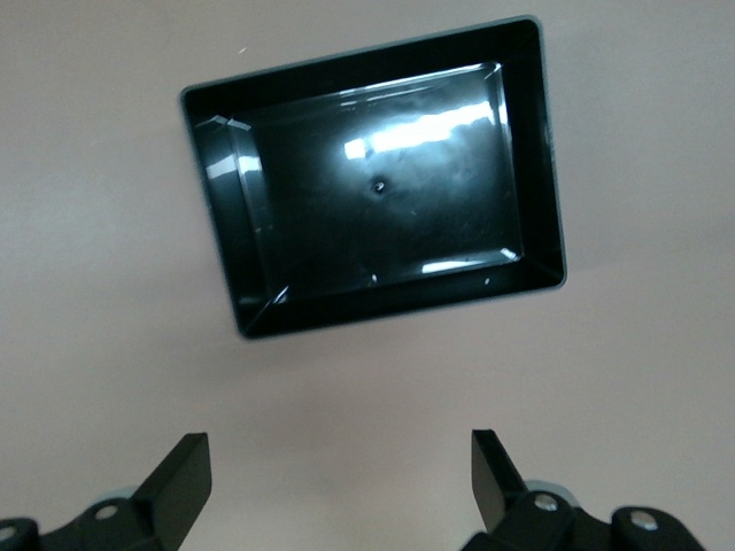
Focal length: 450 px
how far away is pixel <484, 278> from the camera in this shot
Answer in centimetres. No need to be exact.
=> 49 centimetres
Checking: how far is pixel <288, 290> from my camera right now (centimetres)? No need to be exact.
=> 53 centimetres
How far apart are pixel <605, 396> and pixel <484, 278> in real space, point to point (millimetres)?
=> 222 millimetres
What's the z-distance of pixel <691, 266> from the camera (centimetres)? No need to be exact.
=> 50 centimetres
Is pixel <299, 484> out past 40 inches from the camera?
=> no
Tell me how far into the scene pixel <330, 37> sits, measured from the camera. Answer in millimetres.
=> 464 millimetres
